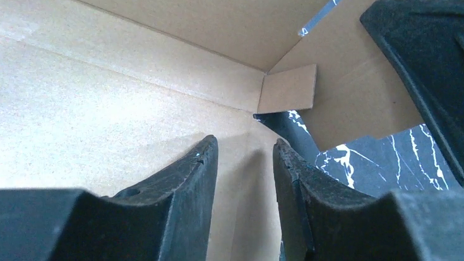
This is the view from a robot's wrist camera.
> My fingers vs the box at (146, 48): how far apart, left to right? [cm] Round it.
left: 5 centimeters
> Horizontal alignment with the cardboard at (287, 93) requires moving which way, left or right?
right
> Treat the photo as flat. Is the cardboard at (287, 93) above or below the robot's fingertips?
above
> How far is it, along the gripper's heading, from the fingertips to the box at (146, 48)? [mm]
approximately 39 millimeters
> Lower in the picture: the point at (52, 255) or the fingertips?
the point at (52, 255)
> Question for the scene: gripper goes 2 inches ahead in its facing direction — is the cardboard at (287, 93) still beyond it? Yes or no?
no
